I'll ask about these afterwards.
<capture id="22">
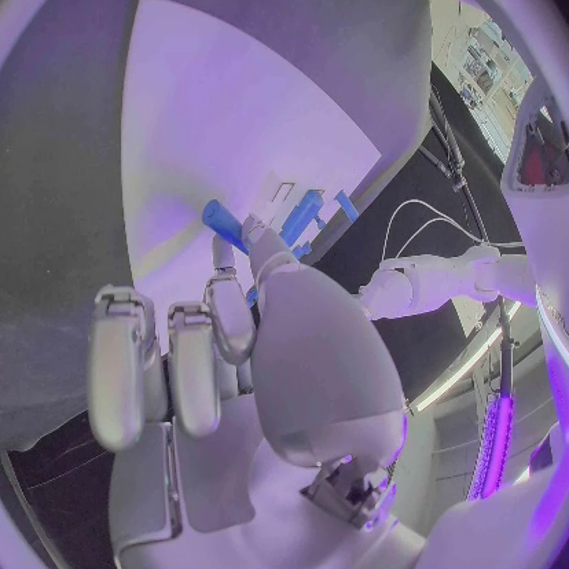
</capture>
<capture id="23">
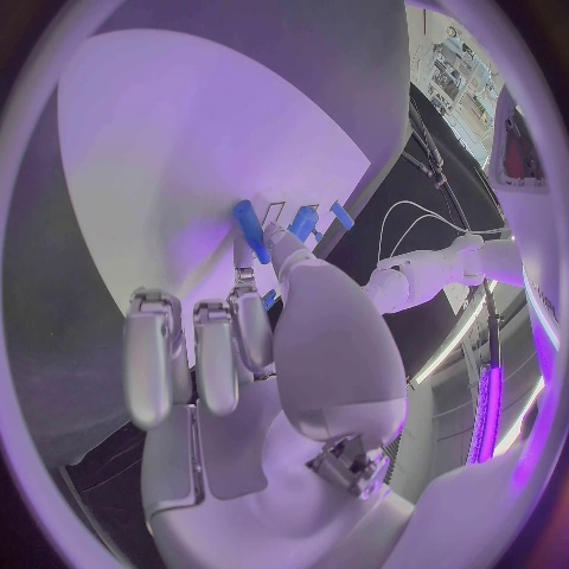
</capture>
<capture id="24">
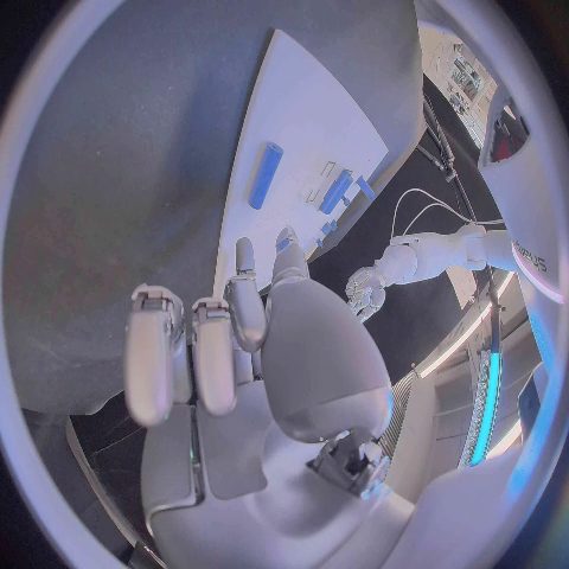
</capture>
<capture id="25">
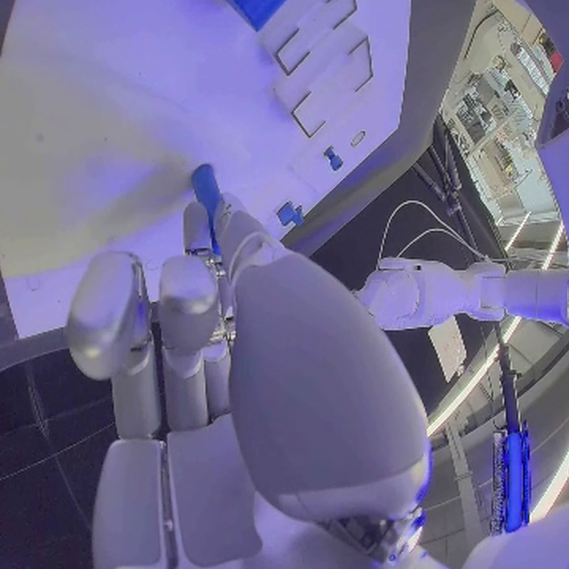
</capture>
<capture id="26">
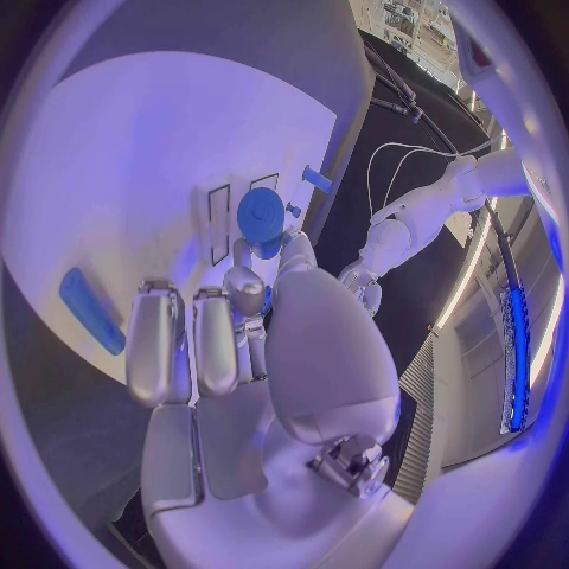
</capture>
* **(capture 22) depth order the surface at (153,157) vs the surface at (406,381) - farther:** the surface at (406,381)
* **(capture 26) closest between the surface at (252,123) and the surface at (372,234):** the surface at (252,123)
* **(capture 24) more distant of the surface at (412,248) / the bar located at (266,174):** the surface at (412,248)
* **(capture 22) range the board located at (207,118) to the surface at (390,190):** 0.789m
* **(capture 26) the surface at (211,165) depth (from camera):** 0.089m
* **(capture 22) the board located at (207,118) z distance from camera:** 0.072m
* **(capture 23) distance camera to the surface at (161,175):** 0.053m
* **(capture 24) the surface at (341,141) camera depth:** 0.163m
